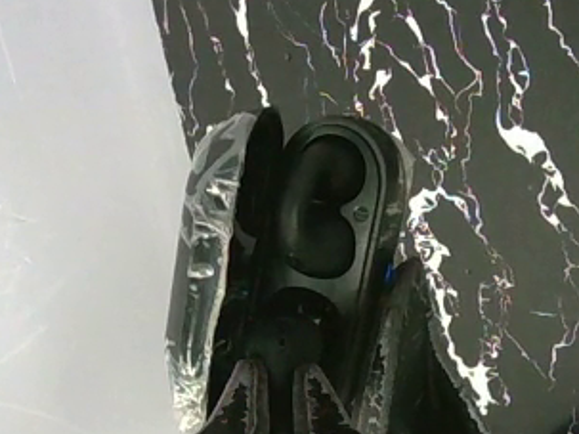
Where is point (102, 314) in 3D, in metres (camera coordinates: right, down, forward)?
(-0.158, 0.083, 0.629)

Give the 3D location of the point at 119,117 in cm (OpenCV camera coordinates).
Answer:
(-14.5, -8.4, 64.9)

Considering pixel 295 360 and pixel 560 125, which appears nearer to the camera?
pixel 295 360

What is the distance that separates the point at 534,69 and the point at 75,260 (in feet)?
1.303

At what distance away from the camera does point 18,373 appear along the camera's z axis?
583 mm

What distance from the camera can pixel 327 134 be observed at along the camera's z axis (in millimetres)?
151

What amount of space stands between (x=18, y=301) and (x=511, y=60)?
1.342ft

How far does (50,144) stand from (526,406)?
1.362 feet

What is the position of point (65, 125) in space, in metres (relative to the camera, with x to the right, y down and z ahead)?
(-0.183, -0.074, 0.622)

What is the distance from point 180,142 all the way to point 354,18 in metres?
0.233

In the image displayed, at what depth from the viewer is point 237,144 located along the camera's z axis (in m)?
0.143

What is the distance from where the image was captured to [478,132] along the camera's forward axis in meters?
0.416

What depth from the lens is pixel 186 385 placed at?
0.144 metres

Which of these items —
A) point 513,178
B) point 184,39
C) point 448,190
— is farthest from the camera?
point 184,39

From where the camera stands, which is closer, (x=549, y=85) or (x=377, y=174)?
(x=377, y=174)

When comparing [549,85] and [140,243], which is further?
[140,243]

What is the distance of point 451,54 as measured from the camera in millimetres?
419

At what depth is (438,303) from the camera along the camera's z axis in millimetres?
465

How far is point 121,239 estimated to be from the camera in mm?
644

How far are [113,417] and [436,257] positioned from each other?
330 mm

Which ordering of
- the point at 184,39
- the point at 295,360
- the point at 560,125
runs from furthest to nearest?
the point at 184,39, the point at 560,125, the point at 295,360

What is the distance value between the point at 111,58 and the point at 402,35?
0.982ft

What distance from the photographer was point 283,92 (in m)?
0.531
